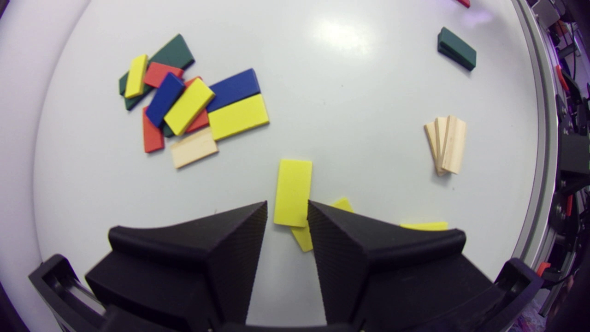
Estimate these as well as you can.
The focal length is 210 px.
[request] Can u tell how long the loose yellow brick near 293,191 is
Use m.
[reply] 0.042
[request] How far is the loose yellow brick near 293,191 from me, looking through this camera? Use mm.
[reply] 132
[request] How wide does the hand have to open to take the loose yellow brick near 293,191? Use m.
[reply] 0.021
